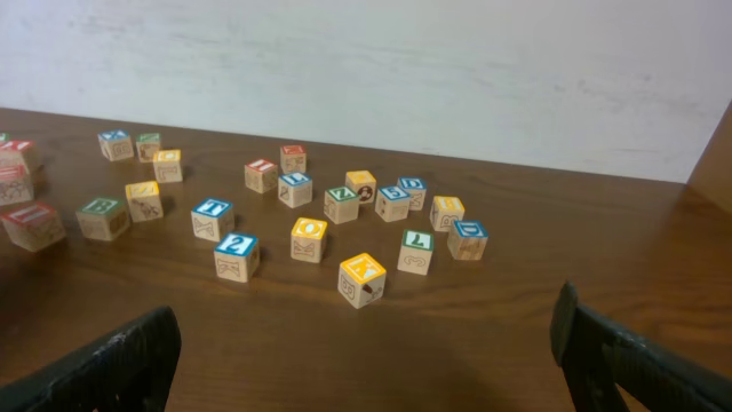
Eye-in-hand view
Distance between end-effector fingertips and the big red-framed cube at (260, 171)? In inches, please.
Roughly 15.0 inches.
Distance the end effector must still advance to draw even with the block at (237, 250)? In inches, please.
Roughly 8.0 inches.
How much more must the gripper move forward for its fingers to be level with the wooden cube at (361, 274)? In inches, please.
Roughly 7.3 inches.
What direction, left or right, puts the gripper in line with the block at (237, 250)?
Left.
